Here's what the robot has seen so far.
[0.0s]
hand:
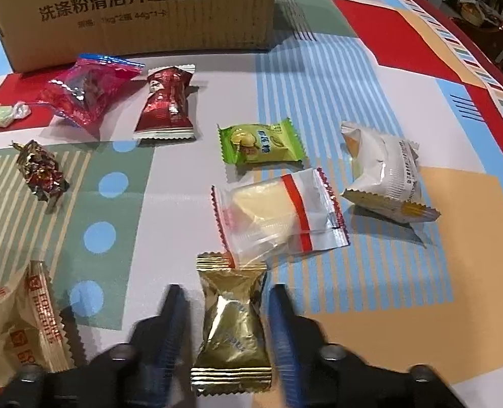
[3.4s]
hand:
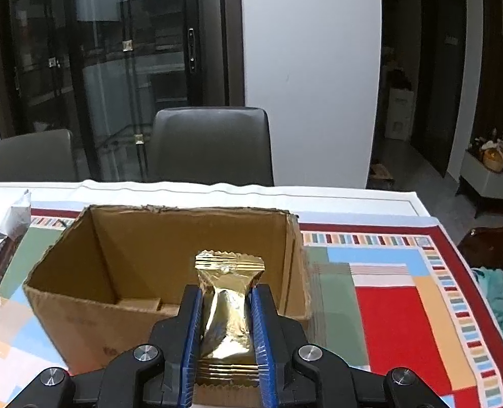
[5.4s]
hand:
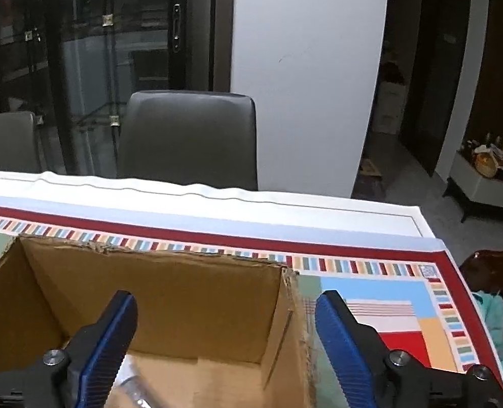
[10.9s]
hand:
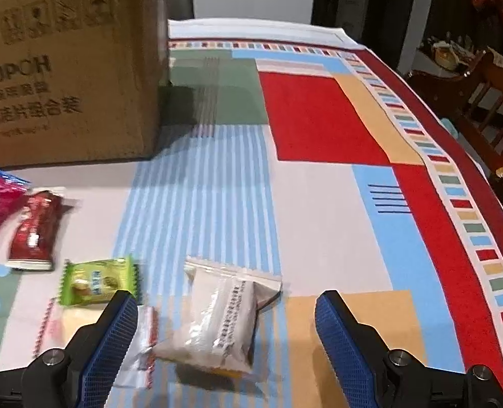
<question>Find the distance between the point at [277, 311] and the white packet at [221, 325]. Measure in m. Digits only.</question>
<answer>0.044</answer>
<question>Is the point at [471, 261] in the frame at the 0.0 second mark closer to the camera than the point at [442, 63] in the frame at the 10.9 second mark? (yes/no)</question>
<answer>yes</answer>
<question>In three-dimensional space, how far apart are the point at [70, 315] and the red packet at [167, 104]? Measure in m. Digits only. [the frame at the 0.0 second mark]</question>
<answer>0.121</answer>
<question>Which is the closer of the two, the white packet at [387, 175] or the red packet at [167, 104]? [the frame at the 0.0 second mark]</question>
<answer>white packet</answer>
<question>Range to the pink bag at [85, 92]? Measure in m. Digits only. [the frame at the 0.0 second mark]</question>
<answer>0.165</answer>
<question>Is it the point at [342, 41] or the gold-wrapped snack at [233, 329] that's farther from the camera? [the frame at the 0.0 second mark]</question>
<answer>point at [342, 41]</answer>
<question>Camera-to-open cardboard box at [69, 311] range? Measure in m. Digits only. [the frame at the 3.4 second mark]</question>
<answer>0.200</answer>
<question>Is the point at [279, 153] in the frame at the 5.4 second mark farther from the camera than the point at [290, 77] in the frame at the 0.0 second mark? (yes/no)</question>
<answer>yes</answer>
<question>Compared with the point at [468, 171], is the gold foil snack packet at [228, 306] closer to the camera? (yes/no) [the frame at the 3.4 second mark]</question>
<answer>yes</answer>
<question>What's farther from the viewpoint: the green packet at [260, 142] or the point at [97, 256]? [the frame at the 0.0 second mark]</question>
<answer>green packet at [260, 142]</answer>
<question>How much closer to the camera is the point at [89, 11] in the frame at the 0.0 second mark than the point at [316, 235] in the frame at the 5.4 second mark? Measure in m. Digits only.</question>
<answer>0.313</answer>
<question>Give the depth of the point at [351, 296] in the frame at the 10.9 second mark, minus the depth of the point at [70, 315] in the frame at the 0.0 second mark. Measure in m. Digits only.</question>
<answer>0.050</answer>
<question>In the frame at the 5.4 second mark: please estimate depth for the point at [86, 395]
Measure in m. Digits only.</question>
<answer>0.060</answer>
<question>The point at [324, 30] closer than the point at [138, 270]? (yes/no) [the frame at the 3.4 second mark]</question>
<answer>no</answer>
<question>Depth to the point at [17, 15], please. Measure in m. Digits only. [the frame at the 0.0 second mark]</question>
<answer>0.160</answer>
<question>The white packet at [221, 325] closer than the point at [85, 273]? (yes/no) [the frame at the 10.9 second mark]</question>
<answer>yes</answer>
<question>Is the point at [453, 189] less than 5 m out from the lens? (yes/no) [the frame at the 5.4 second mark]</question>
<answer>yes</answer>
